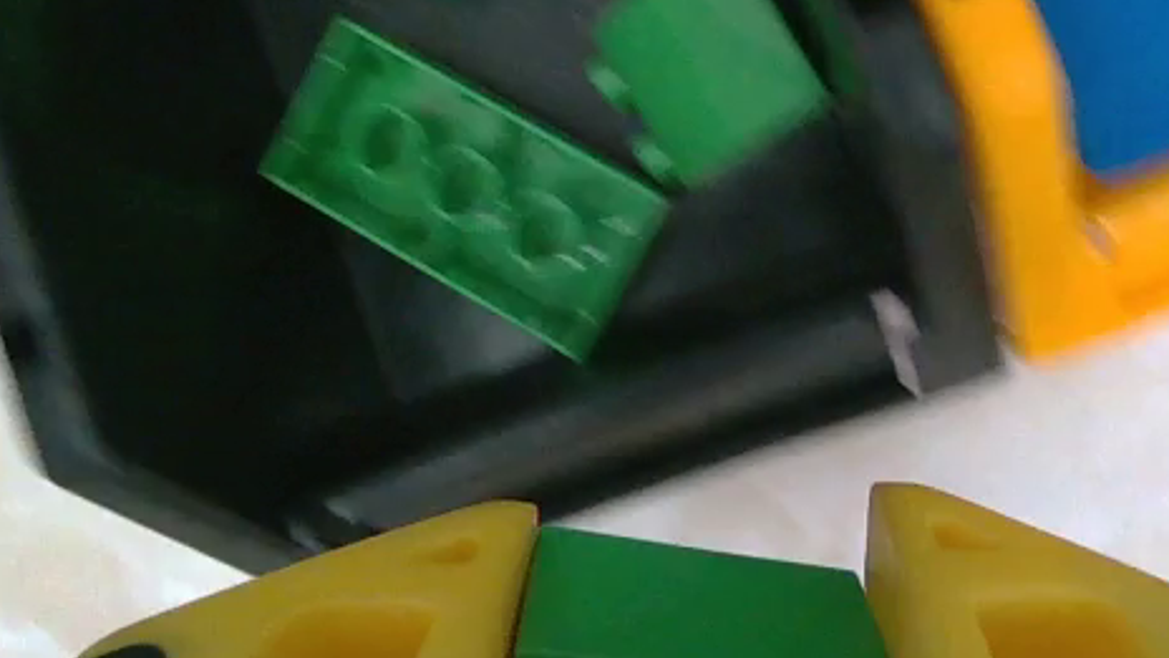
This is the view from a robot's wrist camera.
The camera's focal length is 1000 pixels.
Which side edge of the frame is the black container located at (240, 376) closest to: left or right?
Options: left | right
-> left
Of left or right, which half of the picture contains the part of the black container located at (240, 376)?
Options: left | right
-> left
